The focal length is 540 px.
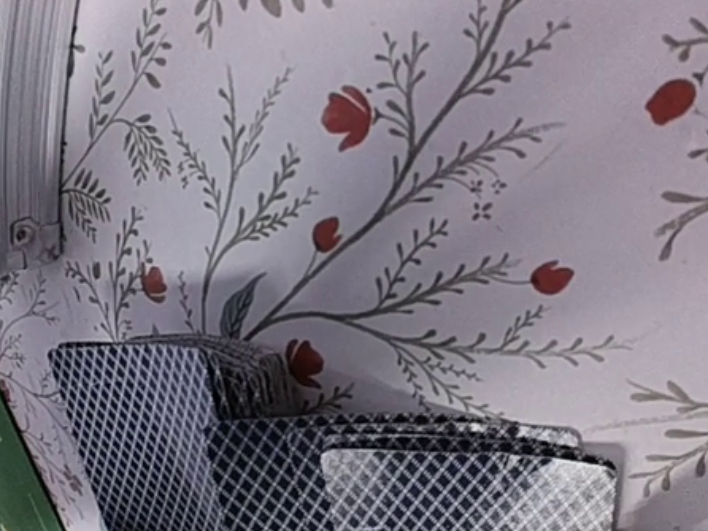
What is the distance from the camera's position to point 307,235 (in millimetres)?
116

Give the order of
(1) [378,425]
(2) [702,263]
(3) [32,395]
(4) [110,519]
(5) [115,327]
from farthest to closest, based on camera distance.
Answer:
(3) [32,395], (5) [115,327], (4) [110,519], (1) [378,425], (2) [702,263]

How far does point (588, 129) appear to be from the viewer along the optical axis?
81mm

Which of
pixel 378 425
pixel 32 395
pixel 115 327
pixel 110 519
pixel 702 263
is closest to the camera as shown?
pixel 702 263

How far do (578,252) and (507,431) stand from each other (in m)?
0.038

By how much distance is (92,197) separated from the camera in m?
0.160

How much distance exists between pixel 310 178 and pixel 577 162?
0.054 m

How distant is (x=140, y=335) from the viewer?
161 mm

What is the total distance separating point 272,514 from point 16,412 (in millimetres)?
229

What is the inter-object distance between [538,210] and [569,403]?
3.6cm

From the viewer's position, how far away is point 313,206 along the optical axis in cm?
11.4

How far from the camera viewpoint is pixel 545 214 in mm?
88

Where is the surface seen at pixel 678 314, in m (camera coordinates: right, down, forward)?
(0.054, 0.007, 0.078)

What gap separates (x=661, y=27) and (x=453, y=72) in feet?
0.121

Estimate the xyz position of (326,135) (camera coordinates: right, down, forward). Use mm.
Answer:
(-6, -26, 108)

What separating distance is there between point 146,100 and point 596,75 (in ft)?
0.368

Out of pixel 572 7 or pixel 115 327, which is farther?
pixel 115 327

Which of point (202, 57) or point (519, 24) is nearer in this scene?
point (519, 24)

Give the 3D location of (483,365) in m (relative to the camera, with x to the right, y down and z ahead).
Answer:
(0.025, 0.019, 0.100)

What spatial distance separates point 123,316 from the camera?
0.538 ft

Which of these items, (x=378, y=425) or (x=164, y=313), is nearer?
(x=378, y=425)

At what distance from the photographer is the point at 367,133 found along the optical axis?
0.103 m

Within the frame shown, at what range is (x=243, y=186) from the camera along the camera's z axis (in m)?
0.123
